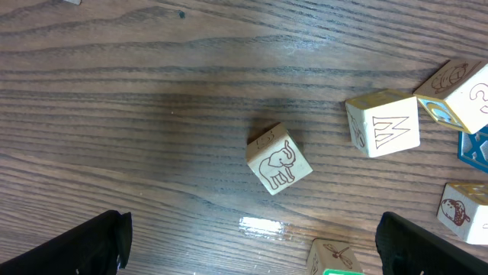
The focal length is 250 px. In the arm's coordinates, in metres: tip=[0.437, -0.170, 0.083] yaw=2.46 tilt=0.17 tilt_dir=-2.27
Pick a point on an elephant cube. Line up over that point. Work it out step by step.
Elephant cube: pixel (278, 159)
Where the gripper would land: (243, 159)
Gap right in the picture ≈ 0.020 m
Gap up in the picture ≈ 0.005 m
Picture right, in the arm's axes = (cos(yaw), sin(yaw)) = (cos(2.46), sin(2.46)) = (-0.777, 0.630)
Picture up, in the arm's axes = (-sin(yaw), cos(yaw)) = (-0.630, -0.777)
Move = gap right × picture right + gap up × picture up = 0.020 × (-0.777, 0.630) + 0.005 × (-0.630, -0.777) = (-0.019, 0.009) m
Target = tip + move = (0.437, -0.170) + (-0.019, 0.009) = (0.418, -0.161) m
Distance to move = √((-0.019)² + 0.009²) = 0.021 m
Lined up already (within 0.02 m)? 0.021 ≥ 0.02, so no
